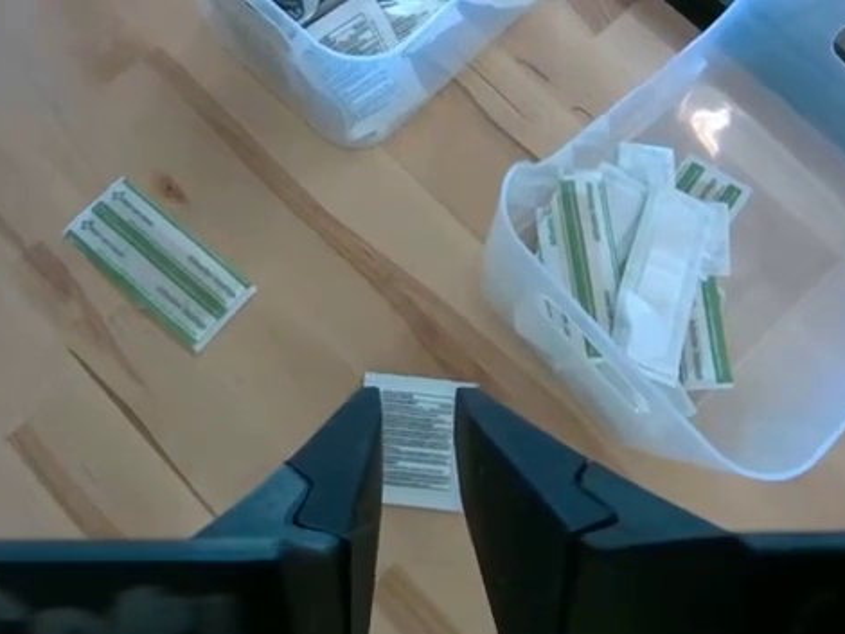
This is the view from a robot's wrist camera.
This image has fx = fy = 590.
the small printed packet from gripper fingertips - 15.4 cm.
